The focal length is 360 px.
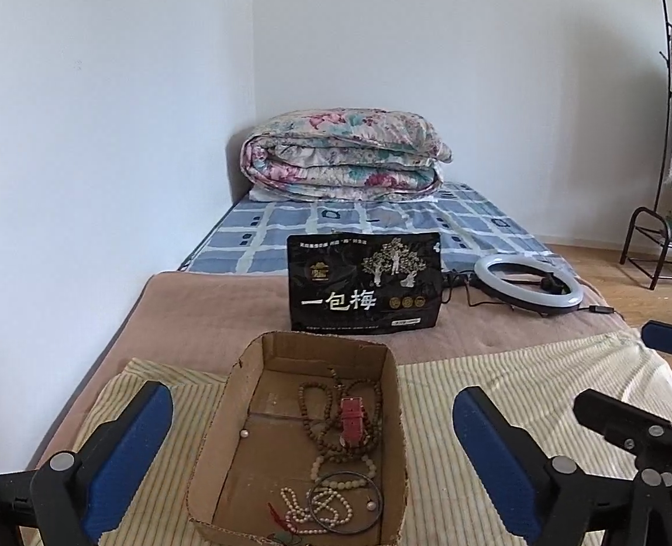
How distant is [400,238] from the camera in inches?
20.85

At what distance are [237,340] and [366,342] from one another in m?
0.210

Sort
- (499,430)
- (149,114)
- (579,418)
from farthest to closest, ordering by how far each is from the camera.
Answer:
(149,114), (579,418), (499,430)

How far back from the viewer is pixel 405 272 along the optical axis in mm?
544

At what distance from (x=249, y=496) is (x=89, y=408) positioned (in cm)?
25.1

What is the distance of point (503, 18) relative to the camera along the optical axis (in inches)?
52.60

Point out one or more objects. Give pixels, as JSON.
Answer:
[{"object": "jewelry", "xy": [342, 444]}]

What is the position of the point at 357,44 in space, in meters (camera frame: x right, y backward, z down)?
(0.116, -1.434, -1.064)

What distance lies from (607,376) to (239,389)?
547 mm

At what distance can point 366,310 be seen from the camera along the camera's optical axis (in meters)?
0.543

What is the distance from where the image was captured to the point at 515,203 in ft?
5.871

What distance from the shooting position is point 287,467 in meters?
0.325

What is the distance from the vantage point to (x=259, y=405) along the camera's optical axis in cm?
39.4

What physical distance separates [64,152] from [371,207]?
0.984m

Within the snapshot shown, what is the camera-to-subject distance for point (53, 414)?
1.114ft

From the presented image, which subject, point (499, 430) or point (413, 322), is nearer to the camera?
point (499, 430)

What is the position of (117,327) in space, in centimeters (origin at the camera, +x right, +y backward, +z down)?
(-37.0, -52.6, 9.0)

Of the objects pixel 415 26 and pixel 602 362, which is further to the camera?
pixel 415 26
